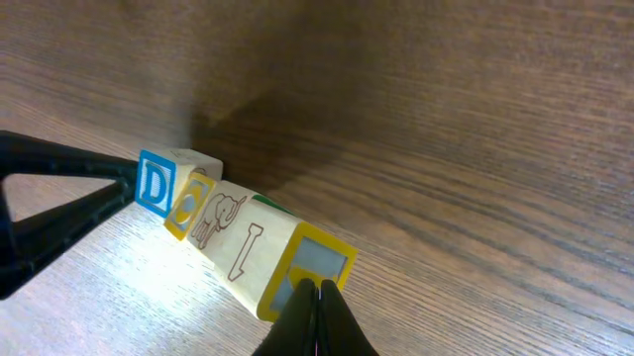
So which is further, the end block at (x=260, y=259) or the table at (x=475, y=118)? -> the table
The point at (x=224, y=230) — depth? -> 11 cm
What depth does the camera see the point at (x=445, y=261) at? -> 14 cm
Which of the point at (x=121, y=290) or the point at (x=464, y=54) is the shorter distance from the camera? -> the point at (x=464, y=54)
